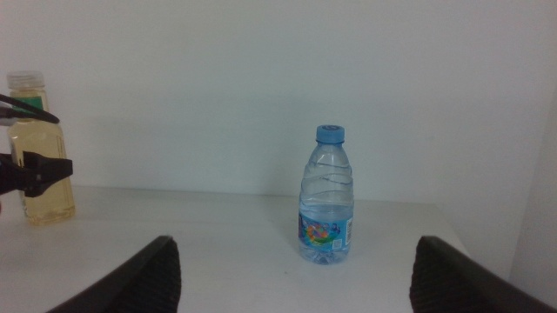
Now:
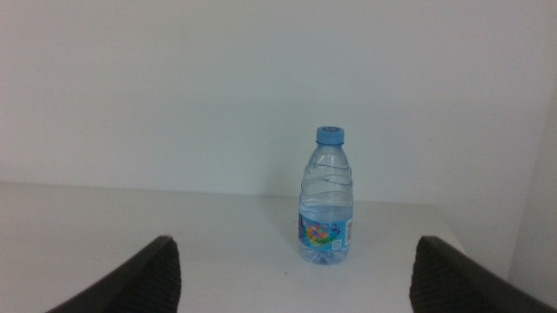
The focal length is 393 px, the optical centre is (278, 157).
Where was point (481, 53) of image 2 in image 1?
[483, 51]
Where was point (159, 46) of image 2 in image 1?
[159, 44]
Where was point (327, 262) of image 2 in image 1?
[327, 261]
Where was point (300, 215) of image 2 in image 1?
[300, 214]
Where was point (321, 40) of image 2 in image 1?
[322, 38]
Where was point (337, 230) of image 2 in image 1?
[337, 230]
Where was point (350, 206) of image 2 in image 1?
[350, 205]
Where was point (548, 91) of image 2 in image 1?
[550, 90]
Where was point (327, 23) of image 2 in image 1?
[328, 21]
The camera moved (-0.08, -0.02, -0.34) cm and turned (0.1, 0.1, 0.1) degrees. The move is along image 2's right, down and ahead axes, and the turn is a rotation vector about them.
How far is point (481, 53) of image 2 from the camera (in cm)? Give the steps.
Same point in image 1: (483, 51)
Lens distortion: small
Without the rotation = (483, 51) rotated by (-0.1, -0.1, -0.1) degrees = (482, 51)
Shift in y = 51 - 53 = -2 px, too small to triangulate
Depth ≈ 57.7 cm
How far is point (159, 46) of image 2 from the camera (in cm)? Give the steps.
Same point in image 1: (159, 44)
Lens distortion: small
Without the rotation = (159, 44) rotated by (-0.1, -0.1, -0.1) degrees = (158, 45)
Shift in x = 158 - 159 = -1 px, too small to triangulate
Depth ≈ 61.6 cm
